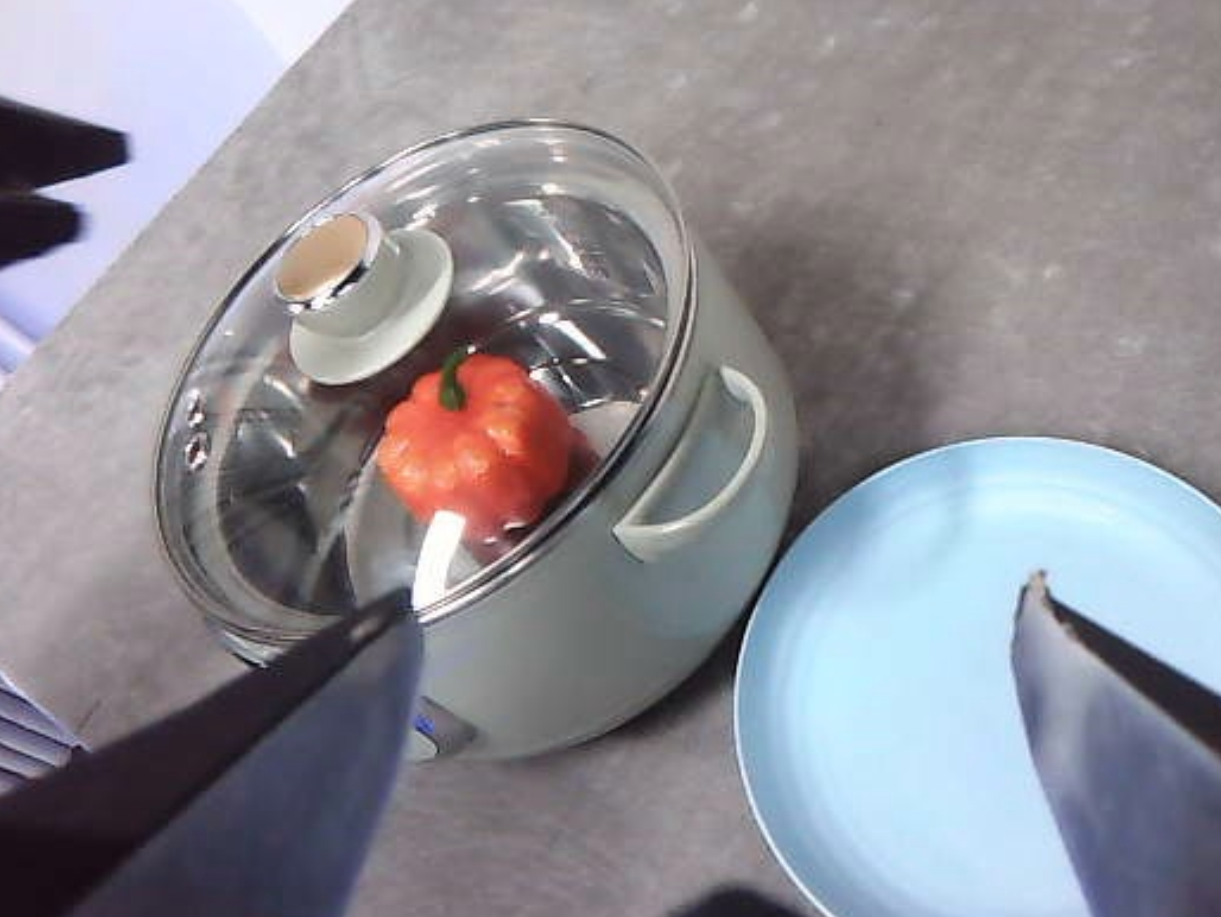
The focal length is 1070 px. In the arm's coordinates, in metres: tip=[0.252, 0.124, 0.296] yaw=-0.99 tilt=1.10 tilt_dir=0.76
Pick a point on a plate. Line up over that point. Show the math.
Plate: pixel (987, 770)
Going straight down, the gripper lands: below the picture
Gap right in the picture ≈ 0.011 m
Gap up in the picture ≈ 0.084 m
Picture right, in the arm's axes = (cos(yaw), sin(yaw)) = (cos(-0.99), sin(-0.99)) = (0.549, -0.836)
Picture up, in the arm's axes = (-sin(yaw), cos(yaw)) = (0.836, 0.549)
Move = gap right × picture right + gap up × picture up = 0.011 × (0.549, -0.836) + 0.084 × (0.836, 0.549) = (0.076, 0.037) m
Target = tip + move = (0.252, 0.124) + (0.076, 0.037) = (0.328, 0.161) m
Length of the move = √(0.076² + 0.037²) = 0.085 m
Lined up before moving (within 0.02 m)? 0.085 ≥ 0.02, so no
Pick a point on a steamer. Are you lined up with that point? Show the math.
Steamer: pixel (656, 557)
Going straight down, the gripper lands: below the picture
Gap right in the picture ≈ -0.083 m
Gap up in the picture ≈ 0.133 m
Picture right, in the arm's axes = (cos(yaw), sin(yaw)) = (cos(-0.99), sin(-0.99)) = (0.549, -0.836)
Picture up, in the arm's axes = (-sin(yaw), cos(yaw)) = (0.836, 0.549)
Move = gap right × picture right + gap up × picture up = -0.083 × (0.549, -0.836) + 0.133 × (0.836, 0.549) = (0.066, 0.142) m
Target = tip + move = (0.252, 0.124) + (0.066, 0.142) = (0.318, 0.266) m
Length of the move = √(0.066² + 0.142²) = 0.157 m
Lined up (within 0.02 m)? 0.157 ≥ 0.02, so no
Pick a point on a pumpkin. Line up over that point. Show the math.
Pumpkin: pixel (481, 443)
Going straight down, the gripper lands: below the picture
Gap right in the picture ≈ -0.160 m
Gap up in the picture ≈ 0.199 m
Picture right, in the arm's axes = (cos(yaw), sin(yaw)) = (cos(-0.99), sin(-0.99)) = (0.549, -0.836)
Picture up, in the arm's axes = (-sin(yaw), cos(yaw)) = (0.836, 0.549)
Move = gap right × picture right + gap up × picture up = -0.160 × (0.549, -0.836) + 0.199 × (0.836, 0.549) = (0.079, 0.243) m
Target = tip + move = (0.252, 0.124) + (0.079, 0.243) = (0.331, 0.367) m
Length of the move = √(0.079² + 0.243²) = 0.256 m
Lined up before moving (within 0.02 m)? 0.256 ≥ 0.02, so no
